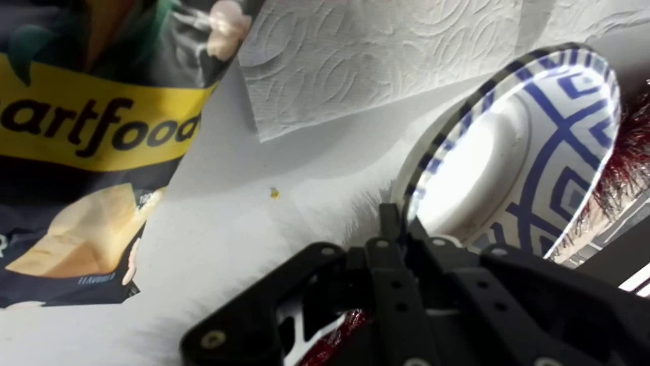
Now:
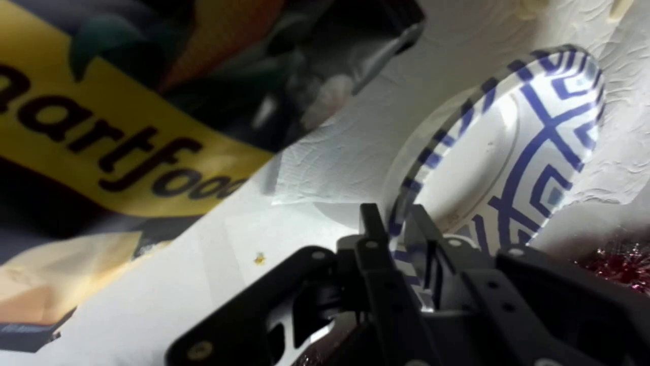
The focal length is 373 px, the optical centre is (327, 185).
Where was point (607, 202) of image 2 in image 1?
[633, 27]
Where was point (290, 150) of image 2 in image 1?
[252, 89]
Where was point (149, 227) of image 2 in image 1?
[133, 178]
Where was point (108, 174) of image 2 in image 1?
[78, 145]
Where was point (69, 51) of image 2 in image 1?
[10, 64]
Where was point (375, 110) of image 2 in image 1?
[317, 24]
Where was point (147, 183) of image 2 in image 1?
[107, 142]
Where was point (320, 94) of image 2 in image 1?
[213, 25]
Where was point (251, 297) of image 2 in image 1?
on the gripper
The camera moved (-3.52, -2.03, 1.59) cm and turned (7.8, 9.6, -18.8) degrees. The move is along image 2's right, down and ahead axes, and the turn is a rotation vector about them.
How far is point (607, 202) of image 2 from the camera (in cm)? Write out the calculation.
Same point in image 1: (633, 27)
Lens distortion: small
Corrected for the turn = (633, 27) rotated by (-7.8, -9.6, 18.8) degrees = (555, 179)
Shift in x = 555 - 607 = -52 px
Pixels from centre = 555 - 327 = 228 px
Depth = (focal length * move right - pixels from centre * move ahead) / shift = (373 * (-3.52) - 228 * 1.59) / (-52) = (-1312.96 - 362.52) / (-52) = -1675.48 / (-52) = 32.2 cm
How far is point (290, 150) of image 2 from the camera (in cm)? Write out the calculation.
Same point in image 1: (252, 89)
Lens distortion: small
Corrected for the turn = (252, 89) rotated by (-7.8, -9.6, 18.8) degrees = (216, 109)
Shift in x = 216 - 290 = -74 px
Pixels from centre = 216 - 327 = -111 px
Depth = (focal length * move right - pixels from centre * move ahead) / shift = (373 * (-3.52) - (-111) * 1.59) / (-74) = (-1312.96 - (-176.49)) / (-74) = -1136.47 / (-74) = 15.4 cm
